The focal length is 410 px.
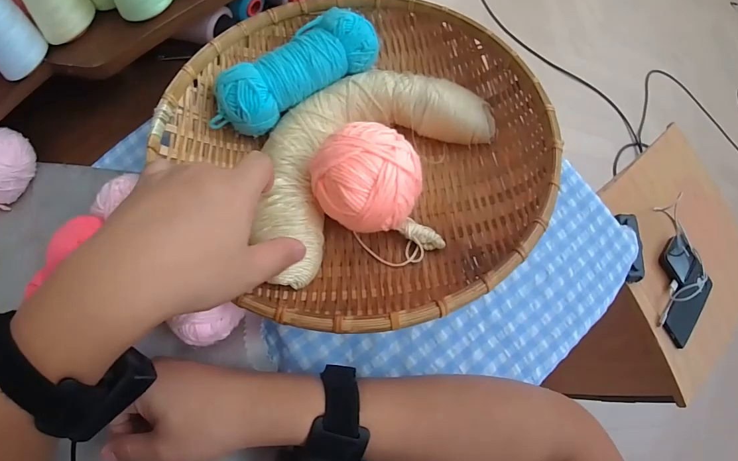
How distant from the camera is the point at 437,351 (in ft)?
1.005

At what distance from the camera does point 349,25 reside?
0.314m

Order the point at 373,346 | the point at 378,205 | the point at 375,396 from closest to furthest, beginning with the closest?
the point at 375,396, the point at 378,205, the point at 373,346

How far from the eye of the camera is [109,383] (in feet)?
0.576

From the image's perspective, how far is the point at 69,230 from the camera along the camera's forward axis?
0.762ft

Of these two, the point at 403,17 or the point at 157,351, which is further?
the point at 403,17

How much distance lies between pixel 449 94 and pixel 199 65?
214 mm

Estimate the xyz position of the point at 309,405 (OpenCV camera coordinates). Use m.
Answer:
(-0.033, 0.103, 0.224)

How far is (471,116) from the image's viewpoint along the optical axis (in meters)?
0.328

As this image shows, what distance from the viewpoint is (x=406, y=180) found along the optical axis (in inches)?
10.86

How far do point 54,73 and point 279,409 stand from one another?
0.369 meters

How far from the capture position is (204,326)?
0.248 meters

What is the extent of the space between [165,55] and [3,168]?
219 millimetres

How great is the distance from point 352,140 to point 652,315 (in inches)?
23.27

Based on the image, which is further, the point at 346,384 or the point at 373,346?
the point at 373,346

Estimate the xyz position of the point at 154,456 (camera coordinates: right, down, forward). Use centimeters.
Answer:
(-12.9, 14.3, 20.1)

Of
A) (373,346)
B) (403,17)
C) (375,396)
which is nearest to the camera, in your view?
(375,396)

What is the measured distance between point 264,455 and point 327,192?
20.0 cm

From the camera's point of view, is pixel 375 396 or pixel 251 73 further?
pixel 251 73

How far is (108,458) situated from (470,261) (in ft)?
0.982

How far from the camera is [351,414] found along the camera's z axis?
22.7 centimetres

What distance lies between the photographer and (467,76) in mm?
354

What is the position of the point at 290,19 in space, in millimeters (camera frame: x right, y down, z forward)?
(-68, -198, 341)
